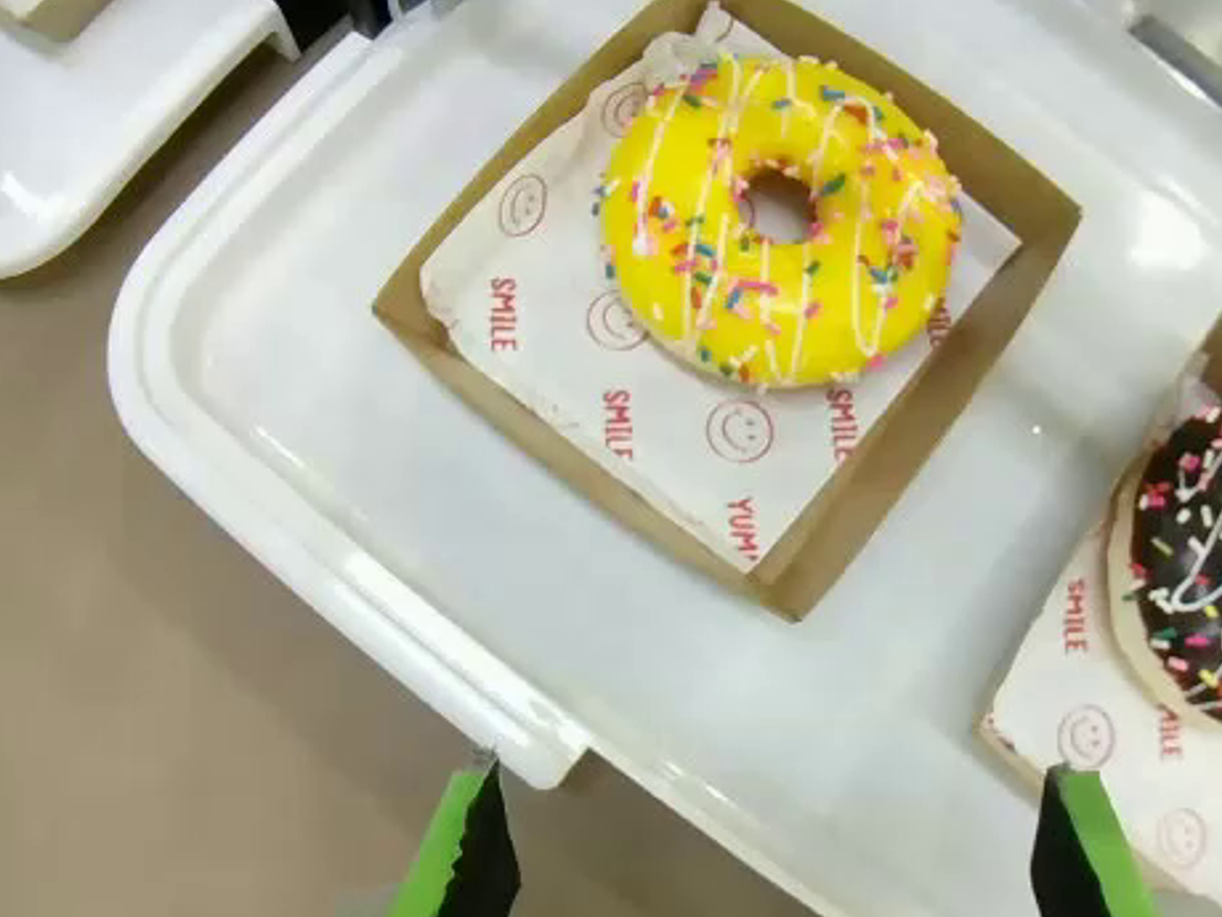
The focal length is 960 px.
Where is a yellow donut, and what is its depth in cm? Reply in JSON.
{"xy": [761, 312], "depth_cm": 22.6}
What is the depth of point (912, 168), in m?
0.233
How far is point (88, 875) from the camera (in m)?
0.221
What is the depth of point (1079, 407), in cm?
26.6
